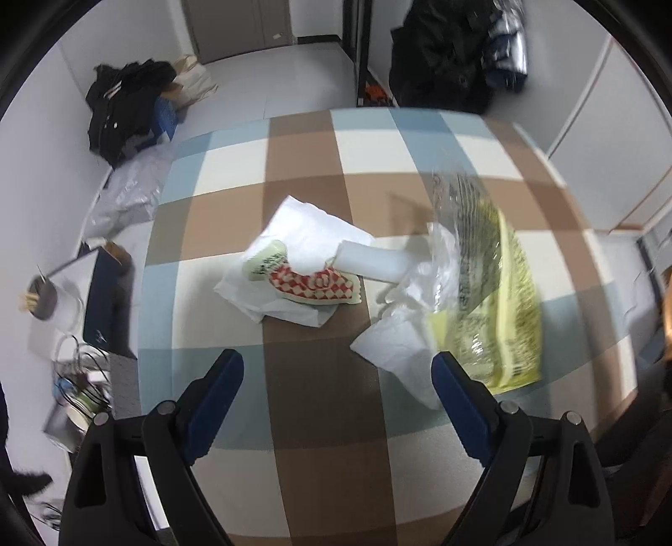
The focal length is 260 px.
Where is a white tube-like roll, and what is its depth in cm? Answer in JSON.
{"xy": [381, 264], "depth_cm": 14.9}
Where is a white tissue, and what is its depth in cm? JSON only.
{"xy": [311, 234], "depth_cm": 15.6}
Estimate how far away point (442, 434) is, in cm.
12.2
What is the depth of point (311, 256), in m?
0.150
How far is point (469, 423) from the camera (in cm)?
6.9
